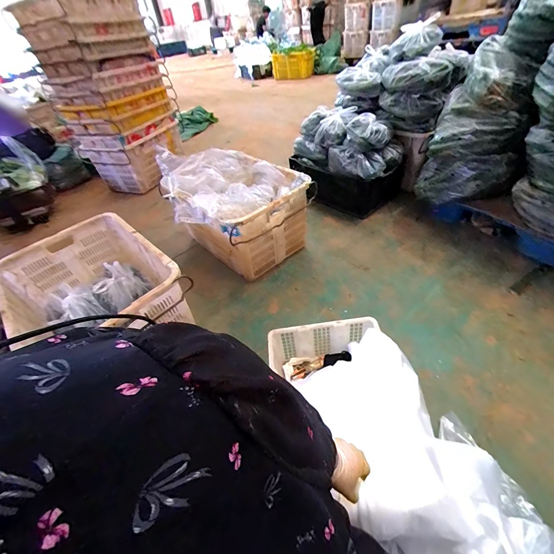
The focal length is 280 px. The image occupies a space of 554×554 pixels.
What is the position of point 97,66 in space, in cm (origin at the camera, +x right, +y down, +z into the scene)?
(-96.9, -113.5, 152.6)

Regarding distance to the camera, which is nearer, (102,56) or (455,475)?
(455,475)

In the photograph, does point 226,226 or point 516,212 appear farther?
point 516,212

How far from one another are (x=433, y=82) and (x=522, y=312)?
117.2cm

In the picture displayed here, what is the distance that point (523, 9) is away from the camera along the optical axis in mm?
1063

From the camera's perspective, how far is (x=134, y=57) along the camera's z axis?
5.686 feet

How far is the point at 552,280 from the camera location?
1136mm

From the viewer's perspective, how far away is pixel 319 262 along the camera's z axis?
142.6cm

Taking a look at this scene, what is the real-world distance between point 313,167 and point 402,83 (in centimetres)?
60.3

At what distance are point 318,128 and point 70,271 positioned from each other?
57.51 inches

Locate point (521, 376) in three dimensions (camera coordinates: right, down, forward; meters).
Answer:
(0.784, 0.320, 0.905)

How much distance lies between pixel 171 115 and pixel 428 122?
1.744 meters

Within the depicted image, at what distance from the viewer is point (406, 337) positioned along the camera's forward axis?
102.8cm

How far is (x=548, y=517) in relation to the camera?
66.2 cm

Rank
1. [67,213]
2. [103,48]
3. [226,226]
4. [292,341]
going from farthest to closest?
[67,213] > [103,48] > [226,226] > [292,341]

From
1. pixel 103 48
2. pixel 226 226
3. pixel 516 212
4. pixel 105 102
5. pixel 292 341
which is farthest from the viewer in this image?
pixel 105 102

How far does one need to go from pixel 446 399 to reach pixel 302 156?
4.737ft

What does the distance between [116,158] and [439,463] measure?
225.1 cm

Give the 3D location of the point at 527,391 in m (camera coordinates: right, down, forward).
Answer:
(0.770, 0.351, 0.869)

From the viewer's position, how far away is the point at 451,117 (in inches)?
49.41

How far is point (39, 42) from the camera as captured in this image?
1.217 m

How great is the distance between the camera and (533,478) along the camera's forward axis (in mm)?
717

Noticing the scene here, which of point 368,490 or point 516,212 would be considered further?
point 516,212
